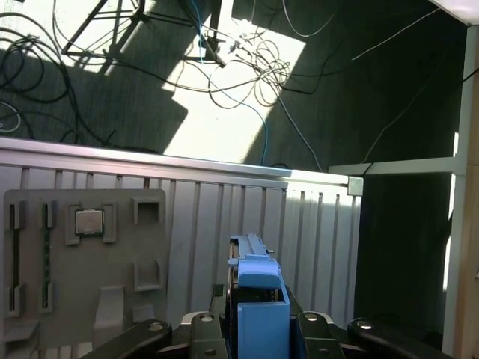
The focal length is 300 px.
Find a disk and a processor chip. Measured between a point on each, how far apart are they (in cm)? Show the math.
Disk: pixel (258, 303), depth ≈ 11.7 cm
Processor chip: pixel (90, 222), depth ≈ 40.8 cm
Offset in the image plane ≈ 21.4 cm
Depth offset = 40.8 − 11.7 = 29.1 cm
Distance = √(offset in the image plane² + depth offset²) = √(21.4² + 29.1²) = 36.1 cm
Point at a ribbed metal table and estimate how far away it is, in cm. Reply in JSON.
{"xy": [224, 217], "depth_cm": 50.0}
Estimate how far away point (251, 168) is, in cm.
51.6
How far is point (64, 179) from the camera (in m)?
0.415
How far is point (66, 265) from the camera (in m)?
0.406
